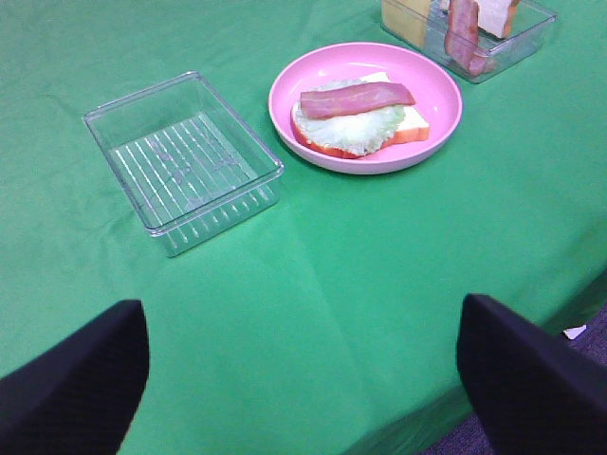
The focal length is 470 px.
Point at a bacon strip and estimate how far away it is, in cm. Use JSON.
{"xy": [357, 99], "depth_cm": 51.6}
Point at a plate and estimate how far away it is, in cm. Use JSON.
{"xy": [346, 61], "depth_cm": 58.3}
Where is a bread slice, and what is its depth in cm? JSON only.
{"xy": [413, 128], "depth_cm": 49.5}
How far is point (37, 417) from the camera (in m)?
0.072
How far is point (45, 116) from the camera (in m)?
0.565
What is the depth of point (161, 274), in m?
0.417
